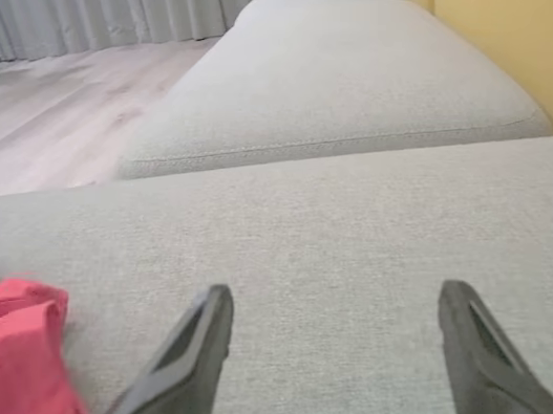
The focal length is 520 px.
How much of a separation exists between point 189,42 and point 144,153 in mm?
3146

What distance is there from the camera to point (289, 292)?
263mm

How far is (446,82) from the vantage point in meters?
0.671

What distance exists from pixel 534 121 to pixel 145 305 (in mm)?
520

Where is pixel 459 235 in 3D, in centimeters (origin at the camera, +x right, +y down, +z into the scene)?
(10.5, 1.6, 29.0)

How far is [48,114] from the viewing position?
2336mm

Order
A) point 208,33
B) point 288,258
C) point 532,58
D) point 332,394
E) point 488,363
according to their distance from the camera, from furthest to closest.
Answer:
point 208,33 → point 532,58 → point 288,258 → point 332,394 → point 488,363

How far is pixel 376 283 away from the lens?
0.851ft

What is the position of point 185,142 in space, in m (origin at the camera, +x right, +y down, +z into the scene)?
(-0.108, -0.077, 0.648)

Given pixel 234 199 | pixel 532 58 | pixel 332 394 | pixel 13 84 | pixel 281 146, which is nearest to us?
pixel 332 394

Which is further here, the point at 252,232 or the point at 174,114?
the point at 174,114

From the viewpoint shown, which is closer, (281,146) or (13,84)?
(281,146)

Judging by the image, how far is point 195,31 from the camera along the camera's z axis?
12.102ft

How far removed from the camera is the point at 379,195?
0.352 m

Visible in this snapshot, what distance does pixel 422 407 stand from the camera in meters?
0.189

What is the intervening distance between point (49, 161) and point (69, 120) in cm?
51.1

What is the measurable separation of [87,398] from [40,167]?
1673mm

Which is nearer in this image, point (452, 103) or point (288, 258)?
point (288, 258)

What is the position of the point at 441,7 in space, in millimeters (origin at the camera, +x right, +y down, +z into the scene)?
(442, -532, 1397)

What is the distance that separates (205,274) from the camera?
0.944 feet

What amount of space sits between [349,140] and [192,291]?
1.227 ft

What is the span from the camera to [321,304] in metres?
0.250

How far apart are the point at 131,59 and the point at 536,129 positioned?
301.6cm
